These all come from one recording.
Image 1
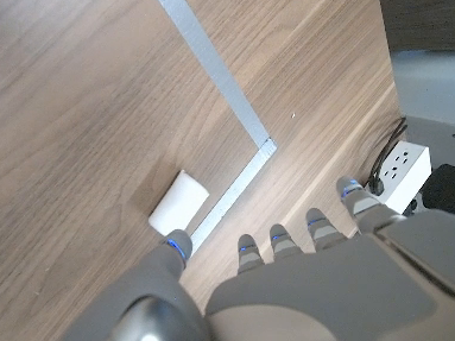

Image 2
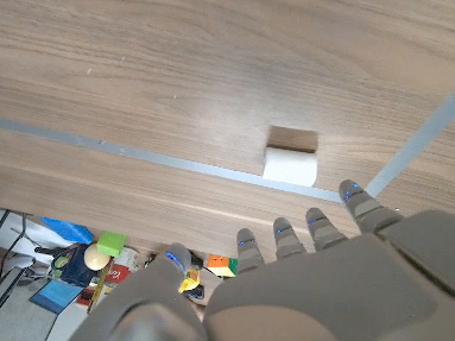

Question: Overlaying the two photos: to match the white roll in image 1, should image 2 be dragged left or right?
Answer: left

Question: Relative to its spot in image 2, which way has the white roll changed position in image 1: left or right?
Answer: left

